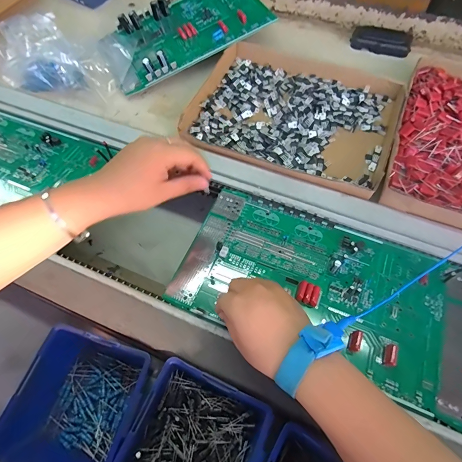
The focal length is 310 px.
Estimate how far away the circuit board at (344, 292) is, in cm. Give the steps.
Edge pixels: (190, 244), (442, 355)
Actual size ≈ 33.5 cm
Size in the image = √((442 − 190)² + (355 − 244)²) = 275 px
Distance from the camera = focal length × actual size ÷ size in the image = 310 × 33.5 ÷ 275 = 37.8 cm
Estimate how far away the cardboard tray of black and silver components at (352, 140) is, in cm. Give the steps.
Edge pixels: (200, 86), (392, 144)
Actual size ≈ 32.7 cm
Size in the image = √((392 − 200)² + (144 − 86)²) = 201 px
Distance from the camera = focal length × actual size ÷ size in the image = 310 × 32.7 ÷ 201 = 50.4 cm
